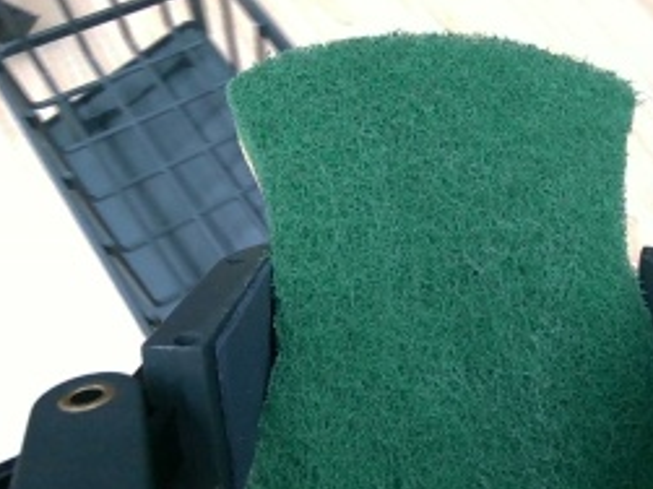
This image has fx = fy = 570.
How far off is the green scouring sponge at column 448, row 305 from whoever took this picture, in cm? 8.1 cm
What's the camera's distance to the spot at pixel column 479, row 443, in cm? 7.7 cm
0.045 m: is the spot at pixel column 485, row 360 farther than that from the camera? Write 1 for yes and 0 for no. 1
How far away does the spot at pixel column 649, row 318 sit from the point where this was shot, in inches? 3.2 in
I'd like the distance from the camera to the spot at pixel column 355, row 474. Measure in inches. 3.1 in
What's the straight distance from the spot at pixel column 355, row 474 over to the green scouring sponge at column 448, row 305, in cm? 2.7 cm
